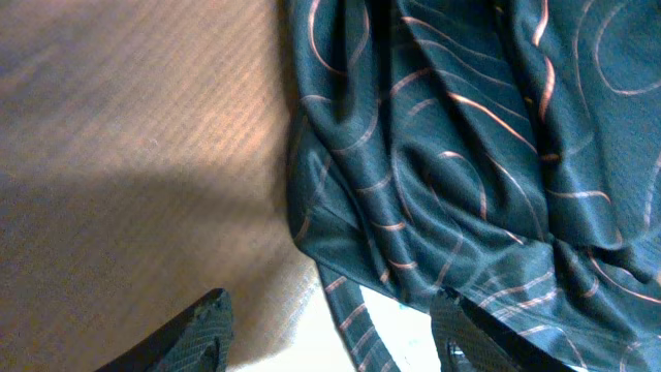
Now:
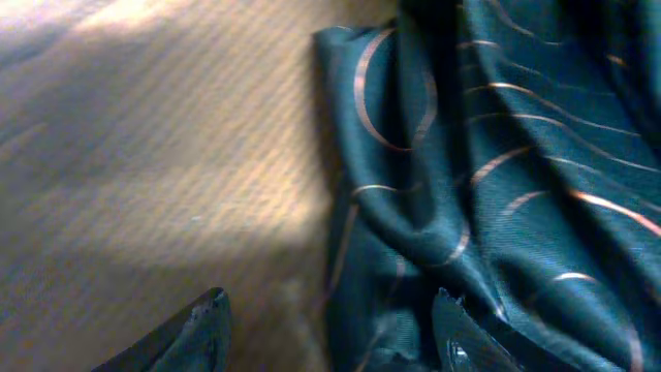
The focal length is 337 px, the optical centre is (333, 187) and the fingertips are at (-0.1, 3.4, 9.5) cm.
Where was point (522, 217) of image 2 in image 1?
[420, 116]
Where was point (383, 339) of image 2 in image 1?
[318, 198]
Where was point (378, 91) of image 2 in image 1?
[326, 27]
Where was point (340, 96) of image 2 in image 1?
[296, 30]
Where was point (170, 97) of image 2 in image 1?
[160, 28]
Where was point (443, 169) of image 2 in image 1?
[369, 86]
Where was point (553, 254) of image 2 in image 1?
[437, 140]
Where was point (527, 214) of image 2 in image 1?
[423, 114]
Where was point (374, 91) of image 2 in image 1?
[322, 27]
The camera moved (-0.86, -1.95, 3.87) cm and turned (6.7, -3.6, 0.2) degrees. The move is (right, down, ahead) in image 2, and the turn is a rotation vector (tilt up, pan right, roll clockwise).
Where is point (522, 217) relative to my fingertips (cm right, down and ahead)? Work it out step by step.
Same point in image 1: (420, 116)
Lens distortion: small
Corrected for the turn = (420, 116) rotated by (-6.7, 3.6, -0.2) degrees = (441, 155)
Parallax in x = 441 − 522 = -81 px
Pixels from centre = 441 − 333 = 108 px
Depth = (focal length × move right − pixels from centre × move ahead) ÷ parallax = (337 × (-0.86) − 108 × 3.87) ÷ (-81) = (-289.82 − 417.96) ÷ (-81) = -707.78 ÷ (-81) = 8.7 cm
Right of the camera = (x − centre x) × depth ÷ focal length = (522 − 333) × 8.7 ÷ 337 = 4.9 cm
Down from the camera = (y − centre y) × depth ÷ focal length = (217 − 187) × 8.7 ÷ 337 = 0.8 cm
Offset = (right, down, depth) − fingertips = (4.9, 0.8, 8.7) − (-0.1, 3.4, 9.5) = (5.0, -2.6, -0.8) cm
Would the fingertips close on that exact spot? no
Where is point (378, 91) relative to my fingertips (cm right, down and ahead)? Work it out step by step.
Same point in image 1: (326, 27)
Lens distortion: small
Corrected for the turn = (326, 27) rotated by (-6.7, 3.6, -0.2) degrees = (347, 73)
Parallax in x = 347 − 378 = -31 px
Pixels from centre = 347 − 333 = 14 px
Depth = (focal length × move right − pixels from centre × move ahead) ÷ parallax = (337 × (-0.86) − 14 × 3.87) ÷ (-31) = (-289.82 − 54.18) ÷ (-31) = -344 ÷ (-31) = 11.1 cm
Right of the camera = (x − centre x) × depth ÷ focal length = (378 − 333) × 11.1 ÷ 337 = 1.5 cm
Down from the camera = (y − centre y) × depth ÷ focal length = (91 − 187) × 11.1 ÷ 337 = -3.2 cm
Offset = (right, down, depth) − fingertips = (1.5, -3.2, 11.1) − (-0.1, 3.4, 9.5) = (1.6, -6.6, 1.6) cm
Would the fingertips close on that exact spot? no
